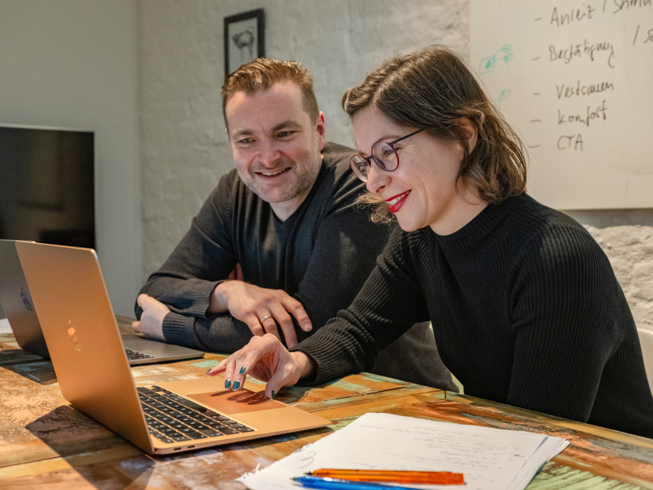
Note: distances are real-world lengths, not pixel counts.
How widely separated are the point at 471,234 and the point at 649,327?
407mm

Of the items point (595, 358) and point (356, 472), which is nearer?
point (356, 472)

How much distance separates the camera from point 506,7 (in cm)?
240

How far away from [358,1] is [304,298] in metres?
1.91

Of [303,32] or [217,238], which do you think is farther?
[303,32]

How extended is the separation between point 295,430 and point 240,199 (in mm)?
1119

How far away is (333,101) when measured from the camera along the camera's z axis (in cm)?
311

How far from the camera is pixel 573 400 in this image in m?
0.98

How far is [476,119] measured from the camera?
1.14 m

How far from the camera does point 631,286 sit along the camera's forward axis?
2.16 metres

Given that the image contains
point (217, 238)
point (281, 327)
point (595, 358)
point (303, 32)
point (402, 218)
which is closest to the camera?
point (595, 358)

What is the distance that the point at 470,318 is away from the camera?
1.19 metres

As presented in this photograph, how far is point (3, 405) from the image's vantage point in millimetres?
1002

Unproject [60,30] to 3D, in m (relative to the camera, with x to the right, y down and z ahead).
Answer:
(-1.59, -1.29, 3.93)

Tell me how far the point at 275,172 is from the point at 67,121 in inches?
108

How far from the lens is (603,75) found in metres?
2.16

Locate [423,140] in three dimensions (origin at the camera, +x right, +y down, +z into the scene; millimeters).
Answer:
(165, -177, 1126)

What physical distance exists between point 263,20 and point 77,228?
1631 millimetres

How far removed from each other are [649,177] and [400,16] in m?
1.26

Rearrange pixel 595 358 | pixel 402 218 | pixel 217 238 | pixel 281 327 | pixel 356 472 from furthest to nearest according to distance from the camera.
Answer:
pixel 217 238, pixel 281 327, pixel 402 218, pixel 595 358, pixel 356 472

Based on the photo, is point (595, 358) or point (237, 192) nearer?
point (595, 358)

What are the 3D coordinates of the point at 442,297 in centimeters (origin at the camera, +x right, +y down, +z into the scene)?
(22, 10, 125)

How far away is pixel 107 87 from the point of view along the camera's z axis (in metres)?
4.13
